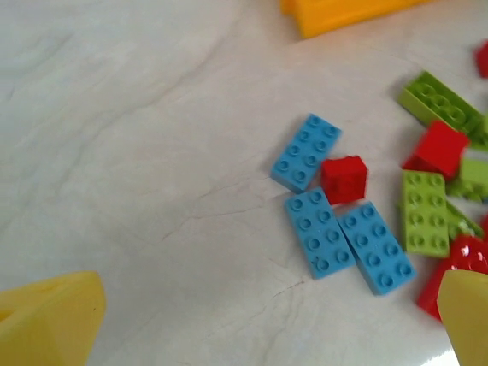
In the left-right direction, the lime green brick at pixel (424,197) is displaced from the claw by 12.0 cm right.
The straight-line distance between the gripper tips and the small blue brick at pixel (323,244) is 16.4 cm.
Projected onto the approach axis, the distance from the fingertips to the lime green brick at pixel (424,197) comes to 15.1 cm.
